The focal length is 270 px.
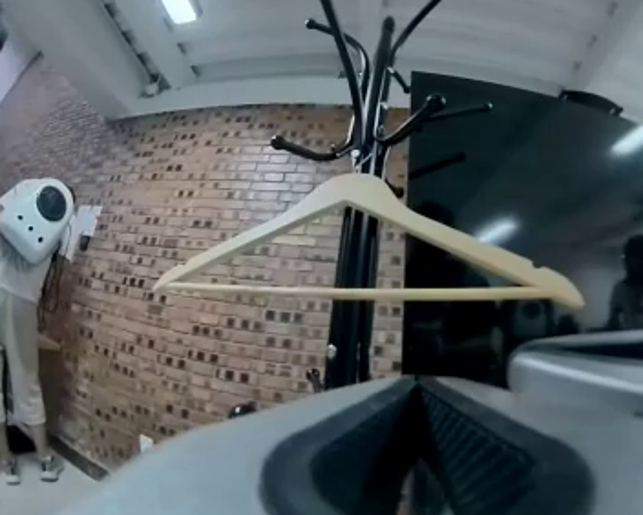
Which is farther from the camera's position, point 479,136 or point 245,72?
point 245,72

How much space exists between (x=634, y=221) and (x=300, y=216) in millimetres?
647

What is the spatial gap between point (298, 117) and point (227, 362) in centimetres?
135.0

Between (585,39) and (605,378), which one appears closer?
(605,378)

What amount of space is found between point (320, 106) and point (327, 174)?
49.5 cm

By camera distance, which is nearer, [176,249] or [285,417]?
[285,417]

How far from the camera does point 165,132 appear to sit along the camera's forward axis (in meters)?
1.758

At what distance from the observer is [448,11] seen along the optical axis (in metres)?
1.096

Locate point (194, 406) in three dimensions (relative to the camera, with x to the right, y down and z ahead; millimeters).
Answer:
(-615, 680, 1222)

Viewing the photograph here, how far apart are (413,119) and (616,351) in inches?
11.42

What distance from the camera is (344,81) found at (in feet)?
5.151

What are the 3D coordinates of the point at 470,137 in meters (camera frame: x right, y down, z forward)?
(0.271, -0.230, 0.438)

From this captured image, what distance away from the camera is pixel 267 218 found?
1399mm

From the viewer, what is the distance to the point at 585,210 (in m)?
0.356

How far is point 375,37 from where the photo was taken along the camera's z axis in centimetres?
129.1

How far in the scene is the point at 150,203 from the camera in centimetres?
159.9

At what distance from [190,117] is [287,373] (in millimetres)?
1696

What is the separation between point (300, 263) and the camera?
4.242 feet

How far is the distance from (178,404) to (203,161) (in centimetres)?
128.9

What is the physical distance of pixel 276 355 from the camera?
119.8 cm

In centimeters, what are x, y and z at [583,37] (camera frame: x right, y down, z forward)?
(145.1, -135.0, 85.1)

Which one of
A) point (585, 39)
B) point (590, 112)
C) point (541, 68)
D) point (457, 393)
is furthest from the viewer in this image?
point (541, 68)

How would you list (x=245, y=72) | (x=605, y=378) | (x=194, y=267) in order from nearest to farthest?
(x=605, y=378) < (x=194, y=267) < (x=245, y=72)
